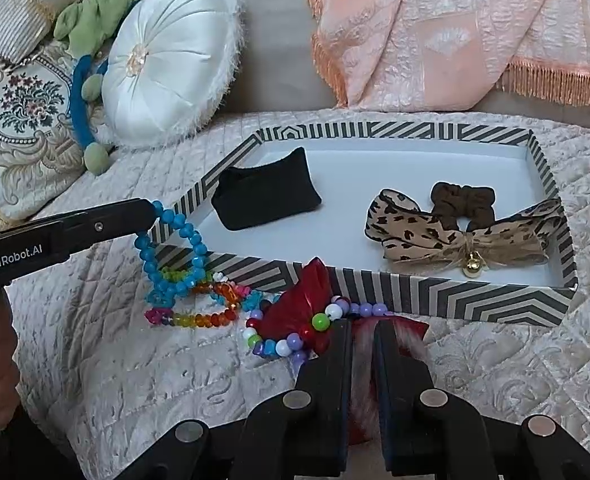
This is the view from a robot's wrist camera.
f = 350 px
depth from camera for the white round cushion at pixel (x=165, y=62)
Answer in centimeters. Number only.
54.6
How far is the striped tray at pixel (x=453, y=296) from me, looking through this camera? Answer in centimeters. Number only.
17.8
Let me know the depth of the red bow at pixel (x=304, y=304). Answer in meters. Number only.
0.192
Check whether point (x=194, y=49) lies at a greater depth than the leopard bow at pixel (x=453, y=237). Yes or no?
yes
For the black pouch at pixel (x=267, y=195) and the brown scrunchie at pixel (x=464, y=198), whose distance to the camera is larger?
black pouch
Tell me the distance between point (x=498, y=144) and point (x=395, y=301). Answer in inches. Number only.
9.1
